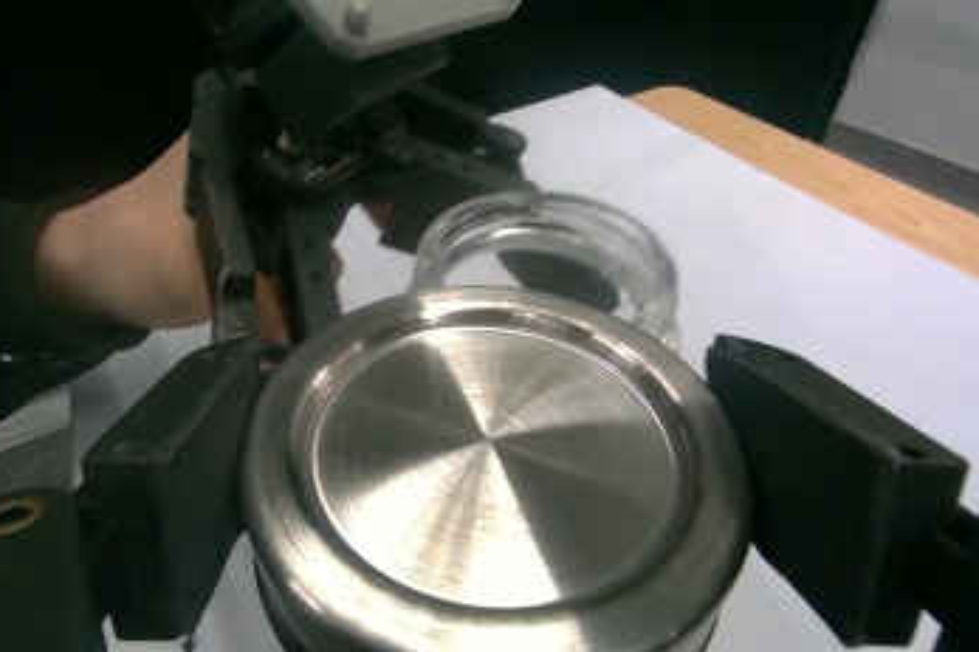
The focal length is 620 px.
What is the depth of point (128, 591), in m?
0.066
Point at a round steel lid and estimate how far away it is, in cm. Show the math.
Position in the image: (492, 478)
Edges: (244, 481), (743, 481)
Span in the image = 743 - 244 = 499 px
Actual span: about 6.4 cm
Distance from the camera = focal length * actual span / span in the image = 620 * 6.4 / 499 = 8.0 cm
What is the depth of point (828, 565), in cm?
7.1
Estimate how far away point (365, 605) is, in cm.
6.6
